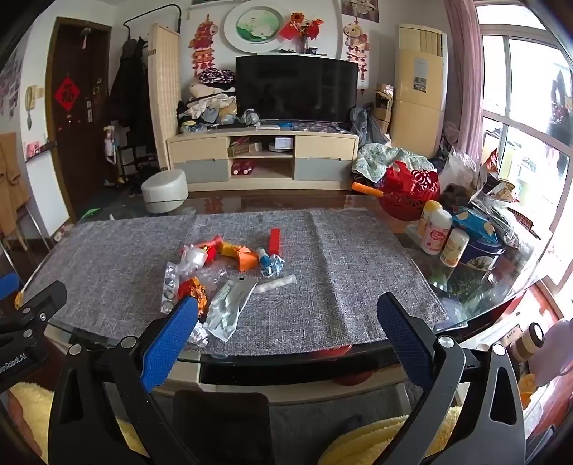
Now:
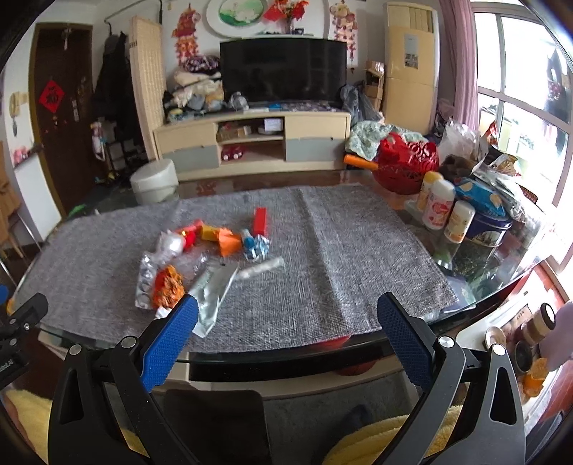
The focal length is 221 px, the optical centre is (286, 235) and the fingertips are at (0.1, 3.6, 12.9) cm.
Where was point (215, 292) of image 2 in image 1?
[234, 303]
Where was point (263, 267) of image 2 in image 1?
[278, 283]
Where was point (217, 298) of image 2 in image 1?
[237, 309]
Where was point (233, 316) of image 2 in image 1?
[251, 324]
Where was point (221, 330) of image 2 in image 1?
[240, 336]
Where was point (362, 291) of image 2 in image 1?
[364, 308]
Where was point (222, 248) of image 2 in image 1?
[241, 264]
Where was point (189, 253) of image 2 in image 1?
[210, 266]
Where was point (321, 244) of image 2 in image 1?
[328, 265]
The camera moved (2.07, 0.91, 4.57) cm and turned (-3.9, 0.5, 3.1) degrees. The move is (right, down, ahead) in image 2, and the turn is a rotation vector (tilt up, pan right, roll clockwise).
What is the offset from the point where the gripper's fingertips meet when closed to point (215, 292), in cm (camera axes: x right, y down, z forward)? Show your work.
Match in image 1: (234, 303)
Lens distortion: too large to triangulate
Depth ≈ 29.2 cm
Right of the camera ≈ -10.0 cm
Down from the camera ≈ 8.0 cm
Offset = (right, down, depth) - fingertips = (-10.0, 8.0, 29.2) - (0.1, 3.6, 12.9) = (-10.1, 4.4, 16.3) cm
Between the fingers? no
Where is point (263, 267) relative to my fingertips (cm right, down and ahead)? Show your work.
Match in image 1: (278, 283)
Lens distortion: small
With the camera's turn undone = (278, 283) rotated by (3.9, -0.5, -3.1) degrees = (278, 268)
Disparity in x = 278 - 263 = 15 px
Pixels from centre = 278 - 286 = -8 px
Depth = (focal length · move right - pixels from centre · move ahead) / disparity = (221 · 2.07 - (-8) · 4.57) / 15 = (457.47 - (-36.56)) / 15 = 494.03 / 15 = 32.9 cm
Right of the camera = (x - centre x) · depth / focal length = (263 - 286) · 32.9 / 221 = -3.4 cm
Down from the camera = (y - centre y) · depth / focal length = (267 - 235) · 32.9 / 221 = 4.8 cm
Offset = (right, down, depth) - fingertips = (-3.4, 4.8, 32.9) - (0.1, 3.6, 12.9) = (-3.5, 1.2, 20.0) cm
Between the fingers? no
